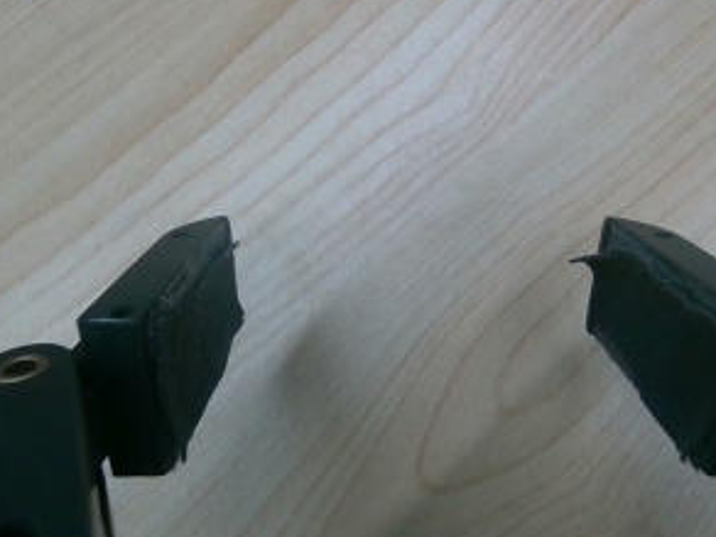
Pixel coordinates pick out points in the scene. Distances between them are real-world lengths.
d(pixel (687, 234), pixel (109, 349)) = 119 mm
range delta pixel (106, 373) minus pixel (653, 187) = -50 mm
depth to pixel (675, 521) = 99 mm
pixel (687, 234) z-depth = 118 mm
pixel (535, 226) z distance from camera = 123 mm
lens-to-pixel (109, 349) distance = 70 mm
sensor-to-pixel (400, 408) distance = 114 mm
